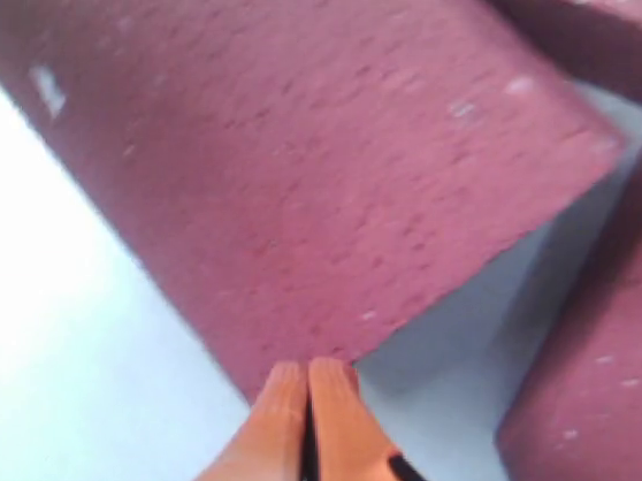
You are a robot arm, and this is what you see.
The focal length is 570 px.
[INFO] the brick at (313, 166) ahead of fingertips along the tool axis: 0.026 m
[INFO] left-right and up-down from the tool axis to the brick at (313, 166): right by 0.001 m / up by 0.045 m
